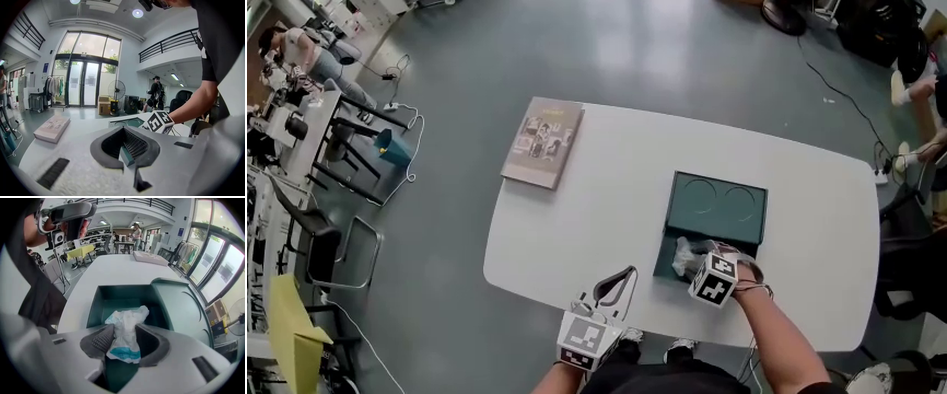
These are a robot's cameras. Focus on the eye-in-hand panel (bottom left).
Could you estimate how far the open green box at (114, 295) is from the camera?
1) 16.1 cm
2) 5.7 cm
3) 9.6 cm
1

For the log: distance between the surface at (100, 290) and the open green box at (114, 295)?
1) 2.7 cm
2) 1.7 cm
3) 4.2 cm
3

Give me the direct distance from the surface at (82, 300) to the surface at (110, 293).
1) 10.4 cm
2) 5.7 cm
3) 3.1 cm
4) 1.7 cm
1

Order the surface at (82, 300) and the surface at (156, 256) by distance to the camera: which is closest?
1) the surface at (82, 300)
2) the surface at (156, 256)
1

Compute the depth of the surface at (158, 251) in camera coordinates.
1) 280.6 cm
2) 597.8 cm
1

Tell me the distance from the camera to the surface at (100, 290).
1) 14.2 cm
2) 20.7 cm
1

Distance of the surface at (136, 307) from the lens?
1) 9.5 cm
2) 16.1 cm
2

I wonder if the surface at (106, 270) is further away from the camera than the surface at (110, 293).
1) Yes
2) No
1

